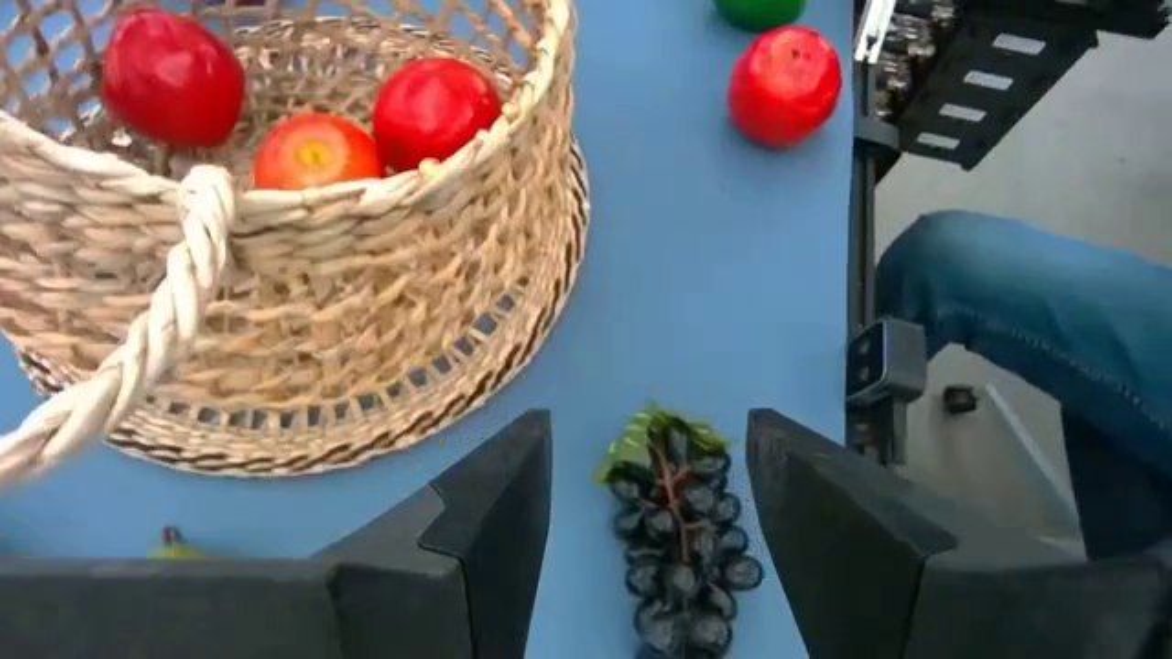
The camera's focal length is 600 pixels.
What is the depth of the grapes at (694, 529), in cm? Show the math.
Actual size: about 6.5 cm
Edges: (624, 546), (738, 520)
Apparent size = sqrt((738 - 624)^2 + (546 - 520)^2) = 117 px
Distance = focal length * actual size / apparent size = 600 * 6.5 / 117 = 33.3 cm
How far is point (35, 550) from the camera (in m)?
0.320
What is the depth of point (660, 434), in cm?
32.7
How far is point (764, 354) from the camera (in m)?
0.395
